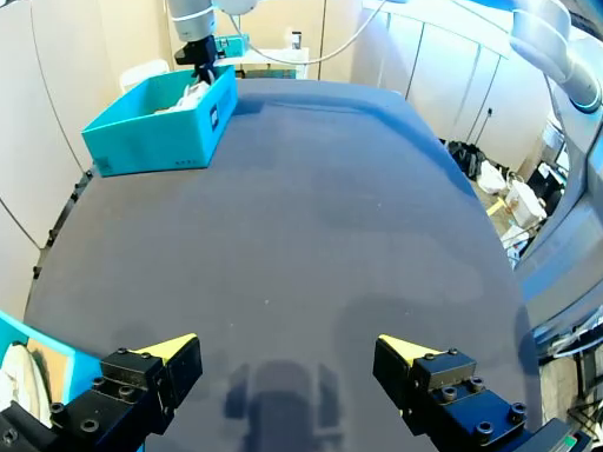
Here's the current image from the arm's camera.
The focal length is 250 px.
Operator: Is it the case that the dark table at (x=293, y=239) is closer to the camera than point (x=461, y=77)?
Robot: Yes.
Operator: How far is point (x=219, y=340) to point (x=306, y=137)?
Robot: Roughly 49.5 cm in a straight line.
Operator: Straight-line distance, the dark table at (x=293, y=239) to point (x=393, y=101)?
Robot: Looks like 80.3 cm.
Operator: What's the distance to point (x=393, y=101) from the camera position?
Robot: Depth: 86.0 cm.
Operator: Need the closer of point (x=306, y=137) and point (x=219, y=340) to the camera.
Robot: Point (x=219, y=340) is the nearer one.
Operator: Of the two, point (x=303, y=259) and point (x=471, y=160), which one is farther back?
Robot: It's point (x=471, y=160).
